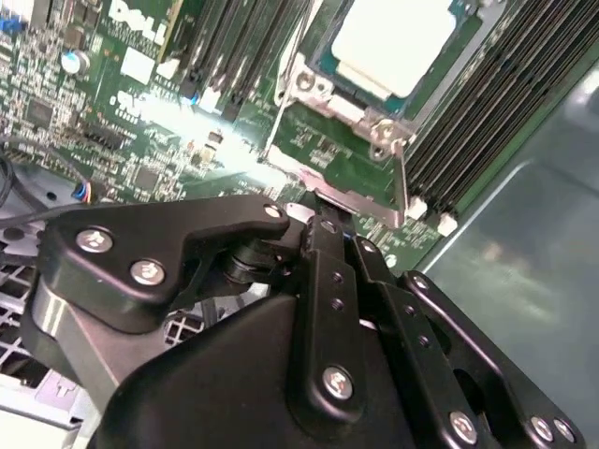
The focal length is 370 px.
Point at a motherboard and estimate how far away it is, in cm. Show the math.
Pixel: (386, 108)
Opposite edges: (19, 136), (526, 136)
Apparent size = 526 − 19 = 507 px
Actual size ≈ 26.2 cm
Distance = focal length × actual size / apparent size = 370 × 26.2 / 507 = 19.1 cm
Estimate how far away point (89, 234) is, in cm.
7.2
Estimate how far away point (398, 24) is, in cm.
15.9
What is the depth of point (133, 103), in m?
0.182
